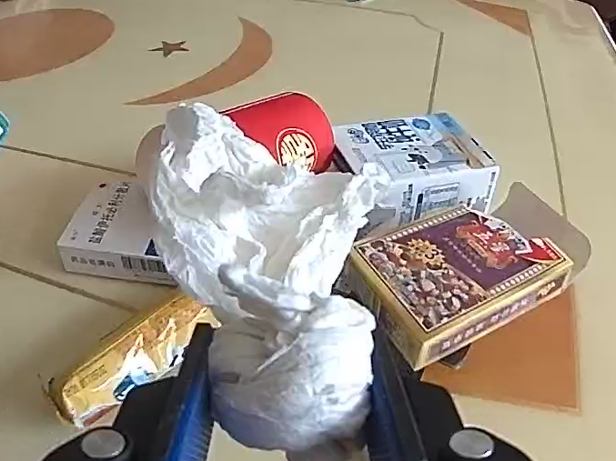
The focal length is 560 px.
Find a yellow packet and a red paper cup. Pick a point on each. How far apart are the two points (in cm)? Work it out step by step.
Yellow packet: at (123, 359), depth ≈ 21.6 cm
Red paper cup: at (296, 131), depth ≈ 27.8 cm
Gap across the image ≈ 12.2 cm
Depth gap = 27.8 - 21.6 = 6.2 cm
Distance = √(gap across the image² + depth gap²) = √(12.2² + 6.2²) = 13.7 cm
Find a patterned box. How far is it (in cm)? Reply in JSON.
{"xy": [464, 280], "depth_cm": 22.1}
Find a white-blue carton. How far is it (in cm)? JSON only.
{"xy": [422, 158], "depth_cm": 29.6}
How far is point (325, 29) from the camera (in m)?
0.549
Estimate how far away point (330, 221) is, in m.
0.125
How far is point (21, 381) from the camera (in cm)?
23.2
